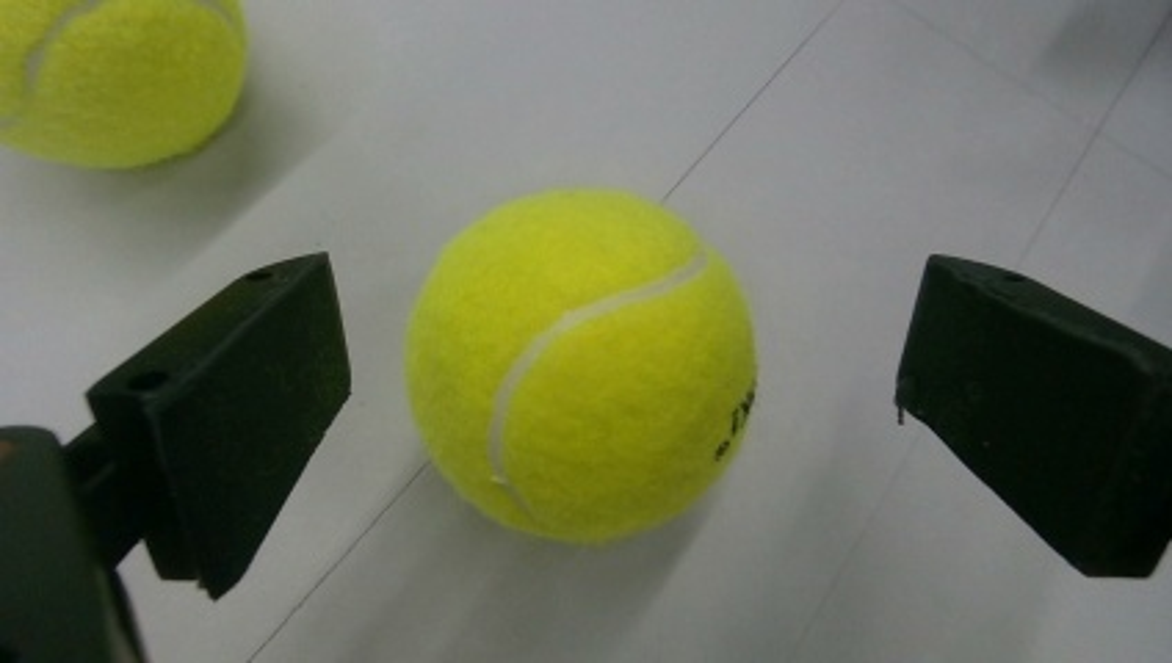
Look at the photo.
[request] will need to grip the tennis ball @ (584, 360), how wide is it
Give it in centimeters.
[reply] 6 cm.
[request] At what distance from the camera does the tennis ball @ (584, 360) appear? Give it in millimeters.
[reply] 87 mm.
